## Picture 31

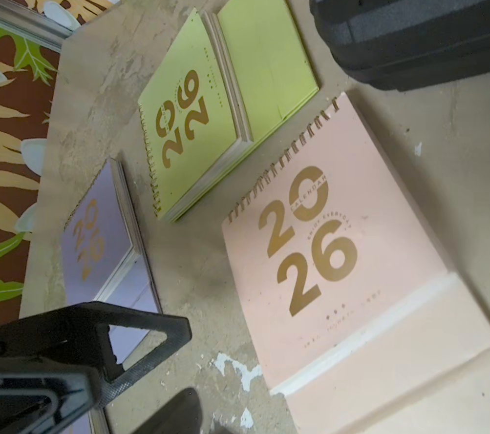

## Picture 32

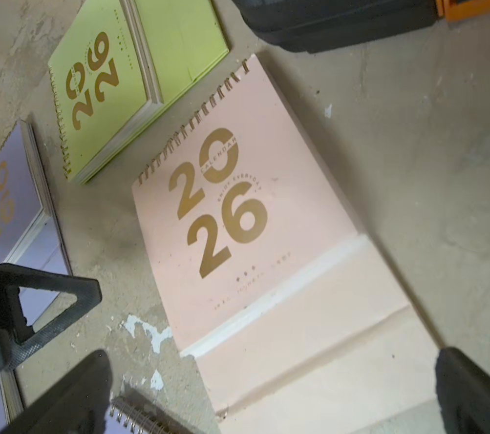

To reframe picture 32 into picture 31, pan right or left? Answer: left
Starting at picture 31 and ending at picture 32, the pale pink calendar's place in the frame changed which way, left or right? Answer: left
